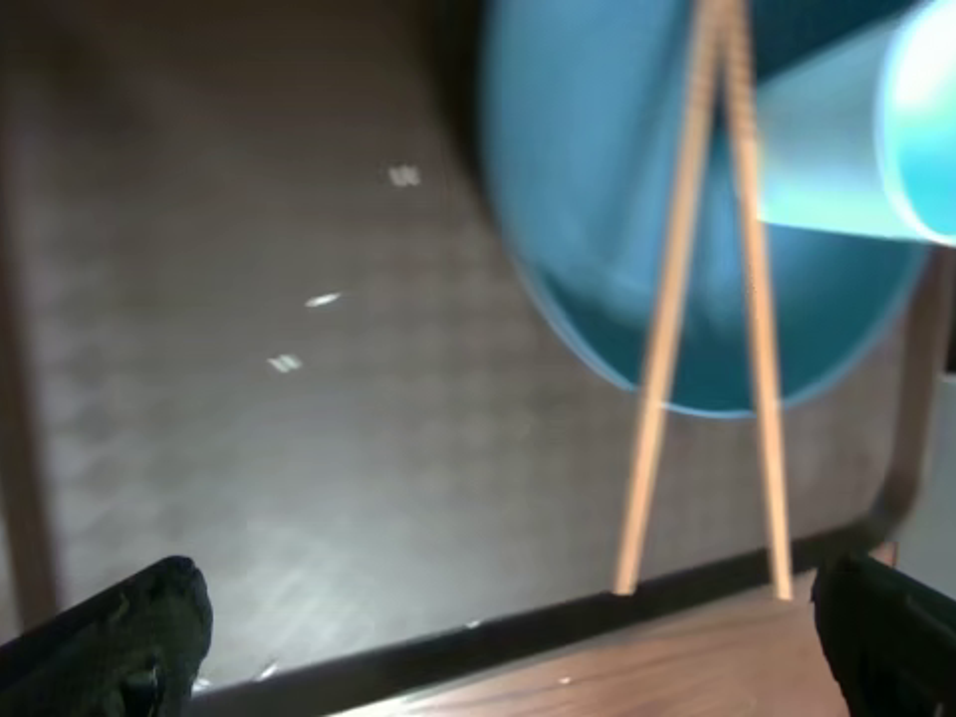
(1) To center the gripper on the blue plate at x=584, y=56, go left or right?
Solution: right
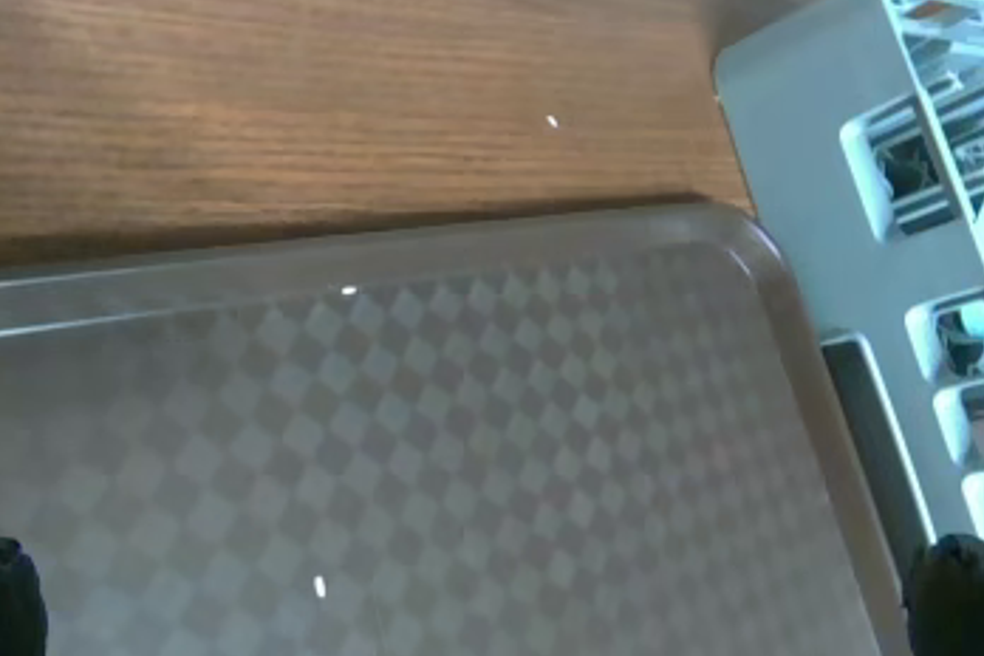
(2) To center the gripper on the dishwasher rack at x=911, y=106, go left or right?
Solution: right
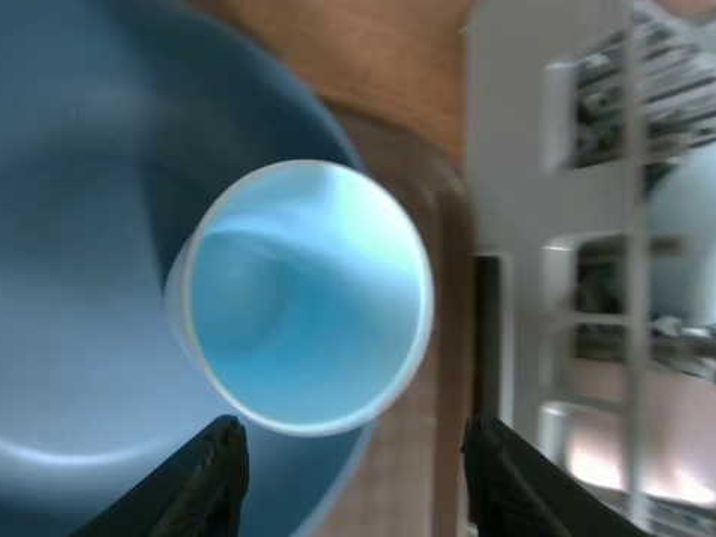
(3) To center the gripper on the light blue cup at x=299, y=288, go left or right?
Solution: left
